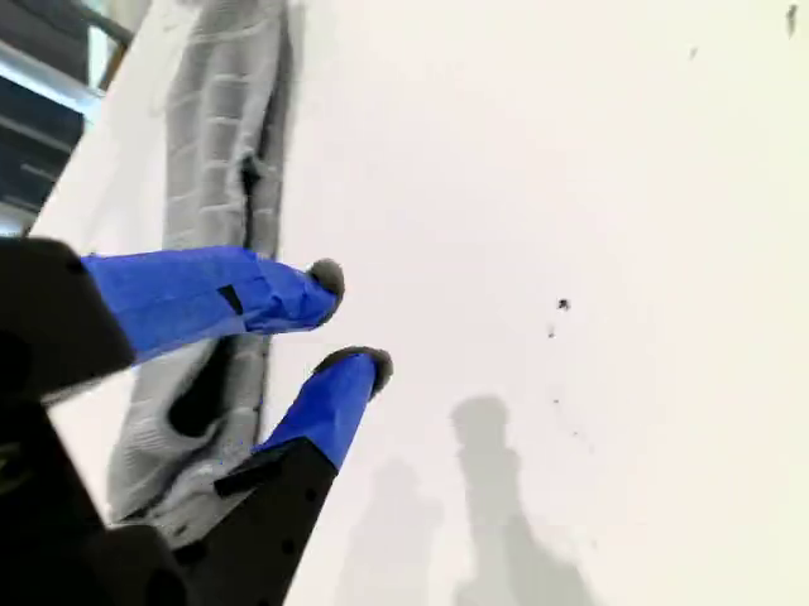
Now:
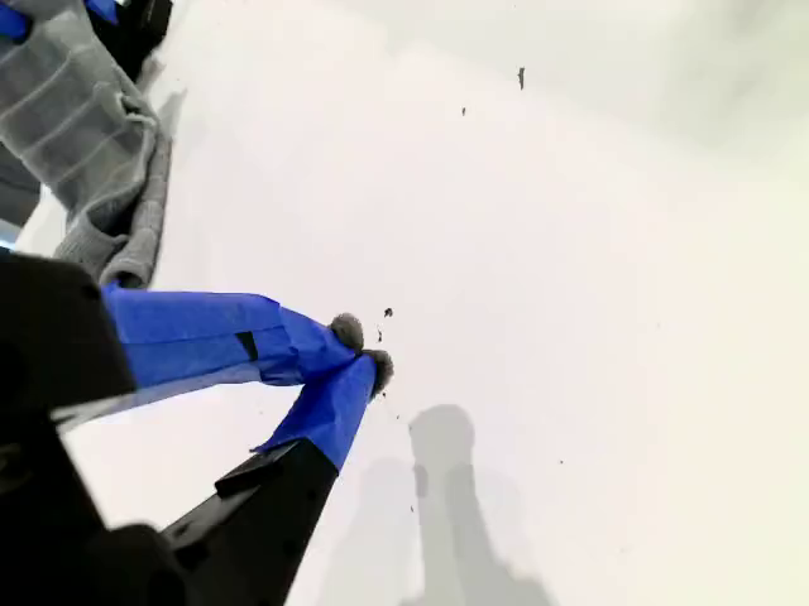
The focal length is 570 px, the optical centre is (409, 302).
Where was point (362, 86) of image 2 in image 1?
[532, 21]
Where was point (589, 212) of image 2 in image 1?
out of view
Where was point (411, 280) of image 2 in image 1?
[604, 281]
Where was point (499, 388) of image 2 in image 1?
[729, 435]
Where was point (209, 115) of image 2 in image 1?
[329, 31]
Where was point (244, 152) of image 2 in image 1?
[377, 84]
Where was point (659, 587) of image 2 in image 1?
out of view
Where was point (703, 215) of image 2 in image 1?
out of view
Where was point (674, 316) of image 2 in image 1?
out of view
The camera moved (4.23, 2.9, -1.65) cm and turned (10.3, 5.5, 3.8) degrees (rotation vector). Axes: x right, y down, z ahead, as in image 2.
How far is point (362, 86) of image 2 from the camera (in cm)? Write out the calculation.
In image 1: (532, 21)
Lens distortion: small
Without the rotation = (532, 21) rotated by (-10.3, -5.5, -3.8) degrees = (455, 137)
Disparity in x = 455 - 362 = 93 px
Pixels from centre = 455 - 409 = 46 px
Depth = (focal length * move right - pixels from centre * move ahead) / disparity = (570 * 4.23 - 46 * (-1.65)) / 93 = (2411.1 - (-75.9)) / 93 = 2487 / 93 = 26.7 cm
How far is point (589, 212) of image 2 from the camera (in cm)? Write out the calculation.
In image 1: out of view, so can't triangulate
Estimated depth: about 15.7 cm
